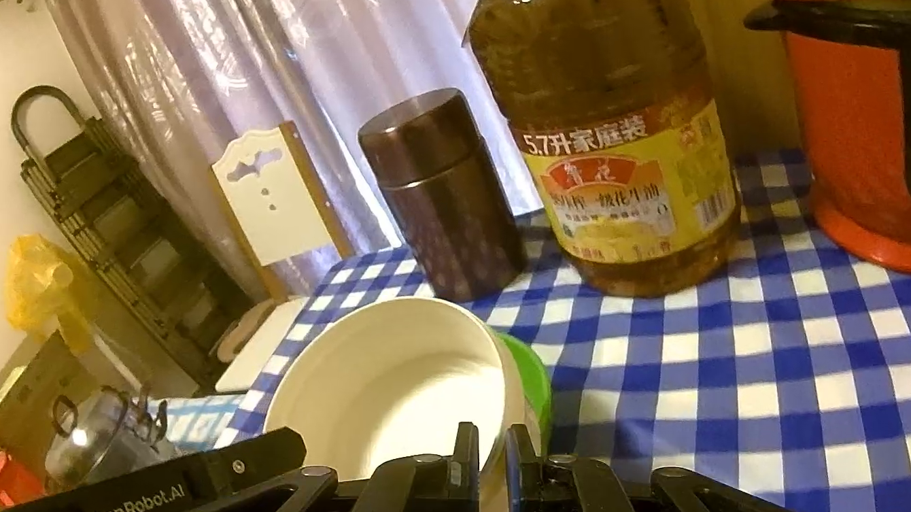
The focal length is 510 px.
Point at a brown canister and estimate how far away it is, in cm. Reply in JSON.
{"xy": [424, 149], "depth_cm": 43.2}
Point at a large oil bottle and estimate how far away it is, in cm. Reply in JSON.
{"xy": [587, 44], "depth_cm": 28.9}
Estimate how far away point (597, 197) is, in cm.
35.6
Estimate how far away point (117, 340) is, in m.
1.586
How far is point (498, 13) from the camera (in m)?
0.298
